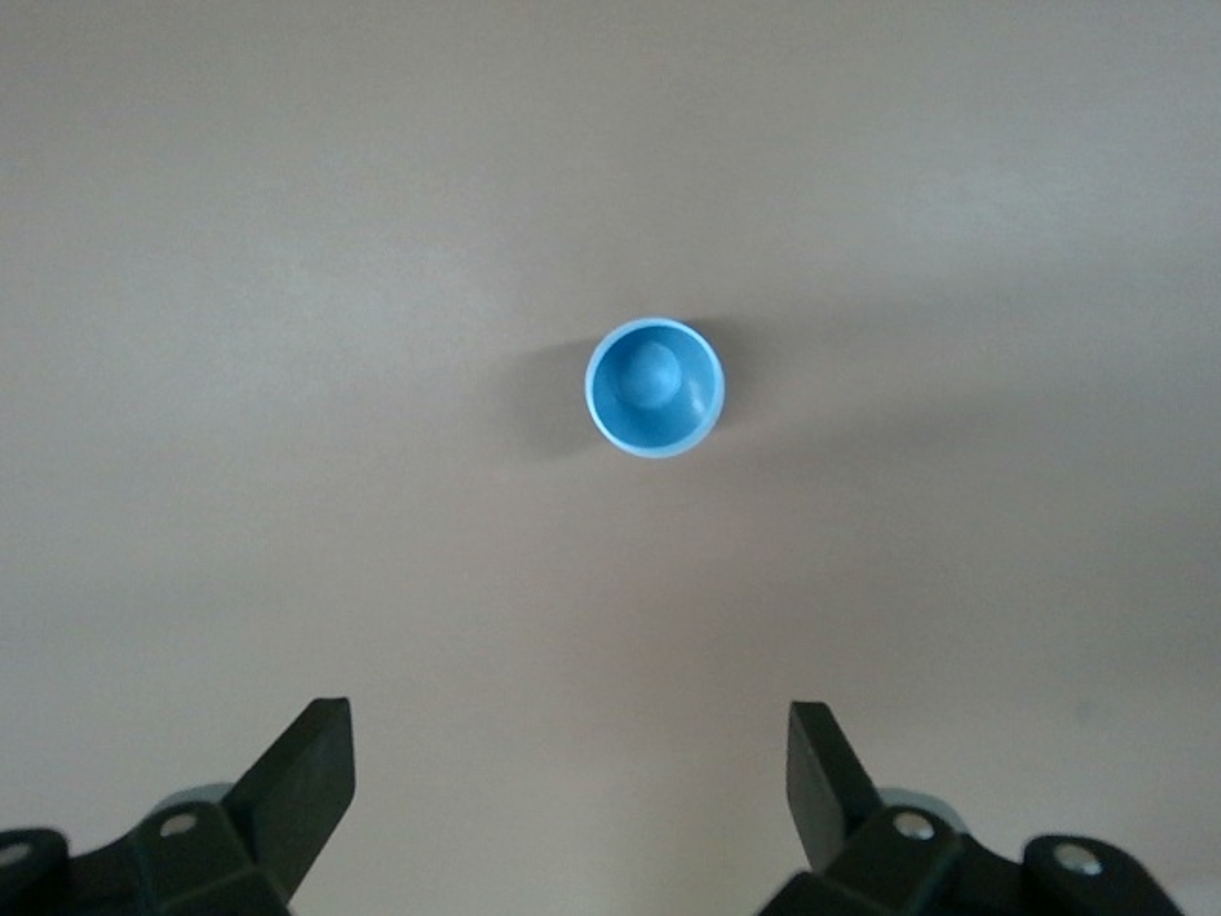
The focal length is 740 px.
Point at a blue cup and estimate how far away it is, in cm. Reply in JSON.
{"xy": [655, 376], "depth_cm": 51.0}
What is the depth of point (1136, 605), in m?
0.564
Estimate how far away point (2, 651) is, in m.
0.553
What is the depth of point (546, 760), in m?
0.579
